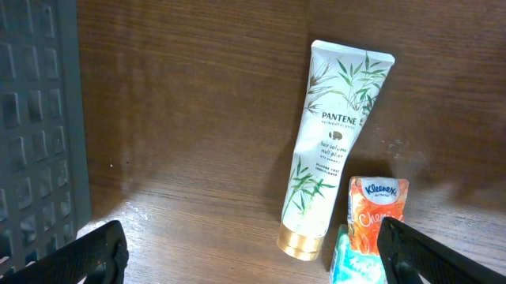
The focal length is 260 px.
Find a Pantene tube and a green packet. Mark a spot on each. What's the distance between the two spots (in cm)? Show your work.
Pantene tube: at (349, 69), depth ≈ 23.4 cm
Green packet: at (357, 268), depth ≈ 27.3 cm
Offset across the image ≈ 20.4 cm
Depth offset = 27.3 - 23.4 = 3.9 cm
Total distance = sqrt(offset across the image^2 + depth offset^2) = sqrt(20.4^2 + 3.9^2) = 20.8 cm
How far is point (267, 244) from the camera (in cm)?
31.4
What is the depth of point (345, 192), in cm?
28.6
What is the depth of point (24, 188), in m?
0.22
